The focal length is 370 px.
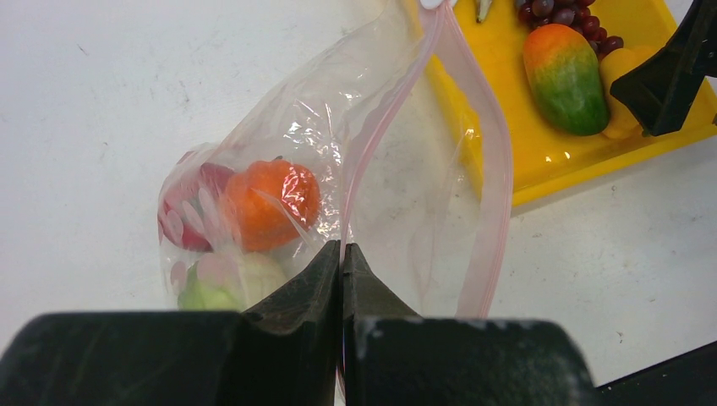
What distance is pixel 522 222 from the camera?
1.251 feet

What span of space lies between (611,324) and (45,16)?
69.4cm

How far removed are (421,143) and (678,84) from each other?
8.28 inches

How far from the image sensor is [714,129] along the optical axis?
13.53 inches

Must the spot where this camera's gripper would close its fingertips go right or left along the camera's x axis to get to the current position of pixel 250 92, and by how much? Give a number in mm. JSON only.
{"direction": "left", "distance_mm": 110}

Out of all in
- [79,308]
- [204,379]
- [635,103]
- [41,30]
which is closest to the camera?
[204,379]

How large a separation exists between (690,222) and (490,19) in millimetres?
310

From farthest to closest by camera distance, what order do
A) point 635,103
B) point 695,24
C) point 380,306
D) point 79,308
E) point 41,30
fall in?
point 41,30 > point 79,308 > point 635,103 > point 695,24 > point 380,306

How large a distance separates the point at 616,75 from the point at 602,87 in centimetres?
1.5

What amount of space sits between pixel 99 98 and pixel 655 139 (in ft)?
1.88

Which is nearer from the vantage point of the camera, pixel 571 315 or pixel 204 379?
pixel 204 379

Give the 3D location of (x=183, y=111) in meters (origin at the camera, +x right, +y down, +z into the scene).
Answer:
(-0.186, -0.104, 0.392)

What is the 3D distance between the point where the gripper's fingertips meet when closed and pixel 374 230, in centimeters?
22.7

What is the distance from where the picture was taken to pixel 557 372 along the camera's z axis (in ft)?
0.10

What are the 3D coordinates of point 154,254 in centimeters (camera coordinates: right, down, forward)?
(-20.3, 4.7, 36.4)

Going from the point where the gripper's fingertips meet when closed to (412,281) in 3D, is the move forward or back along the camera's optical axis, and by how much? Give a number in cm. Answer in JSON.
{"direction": "forward", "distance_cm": 21.8}

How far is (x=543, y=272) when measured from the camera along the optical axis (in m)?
0.37

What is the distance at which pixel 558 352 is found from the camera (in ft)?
0.10

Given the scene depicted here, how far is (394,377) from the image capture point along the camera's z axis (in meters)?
0.03

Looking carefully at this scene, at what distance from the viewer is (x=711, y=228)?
0.38 m

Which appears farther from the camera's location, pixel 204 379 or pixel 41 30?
pixel 41 30

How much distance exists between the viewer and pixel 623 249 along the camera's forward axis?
37.8cm

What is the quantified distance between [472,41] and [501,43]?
3.4 centimetres

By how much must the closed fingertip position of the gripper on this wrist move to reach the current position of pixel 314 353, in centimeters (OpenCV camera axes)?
(-0.3, 1.2, -7.8)

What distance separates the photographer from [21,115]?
1.266 feet

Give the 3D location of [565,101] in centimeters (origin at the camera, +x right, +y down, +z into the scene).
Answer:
(20.3, -10.3, 35.3)
